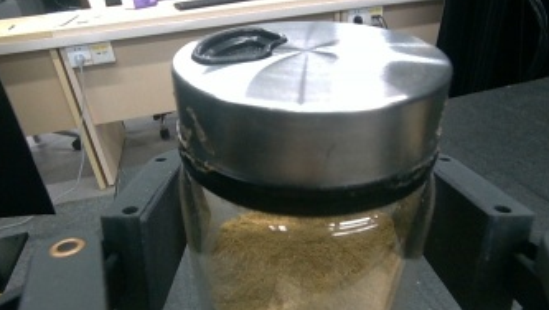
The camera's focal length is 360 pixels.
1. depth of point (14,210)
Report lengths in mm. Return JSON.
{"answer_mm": 1262}
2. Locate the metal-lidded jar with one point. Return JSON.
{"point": [309, 170]}
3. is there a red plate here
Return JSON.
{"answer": false}
